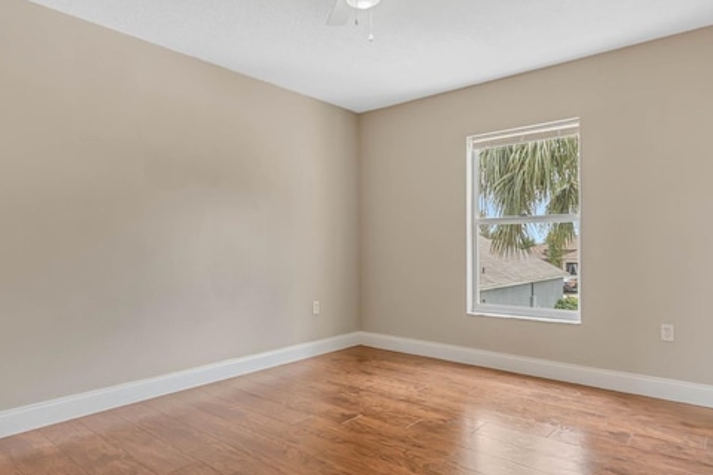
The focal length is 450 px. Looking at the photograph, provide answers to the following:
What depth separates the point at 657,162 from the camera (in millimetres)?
3192

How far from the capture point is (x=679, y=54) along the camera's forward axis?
312cm

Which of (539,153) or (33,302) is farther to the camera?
(539,153)

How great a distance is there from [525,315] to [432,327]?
2.82ft

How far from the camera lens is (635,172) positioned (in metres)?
3.28

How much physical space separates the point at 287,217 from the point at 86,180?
5.65 feet

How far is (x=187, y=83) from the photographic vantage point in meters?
3.42

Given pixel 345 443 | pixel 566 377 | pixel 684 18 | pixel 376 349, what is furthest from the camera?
pixel 376 349

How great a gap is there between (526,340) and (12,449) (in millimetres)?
3541

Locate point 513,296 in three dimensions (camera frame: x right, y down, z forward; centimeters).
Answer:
(138, 52, 401)

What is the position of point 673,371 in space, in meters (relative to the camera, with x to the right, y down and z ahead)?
(2.15, 0.91, 3.10)

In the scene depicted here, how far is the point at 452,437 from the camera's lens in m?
2.48

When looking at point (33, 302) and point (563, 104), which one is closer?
point (33, 302)

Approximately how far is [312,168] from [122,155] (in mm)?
1833

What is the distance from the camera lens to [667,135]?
315 centimetres

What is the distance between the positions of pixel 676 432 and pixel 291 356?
2.85 meters

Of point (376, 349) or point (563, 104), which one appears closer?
point (563, 104)

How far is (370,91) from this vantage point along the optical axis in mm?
4249

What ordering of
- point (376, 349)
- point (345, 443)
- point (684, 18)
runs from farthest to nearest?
point (376, 349), point (684, 18), point (345, 443)

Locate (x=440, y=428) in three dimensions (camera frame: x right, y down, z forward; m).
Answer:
(0.48, 1.10, 2.60)

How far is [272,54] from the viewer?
11.1 ft

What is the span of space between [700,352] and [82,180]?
415 centimetres

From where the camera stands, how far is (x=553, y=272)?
3.75 m
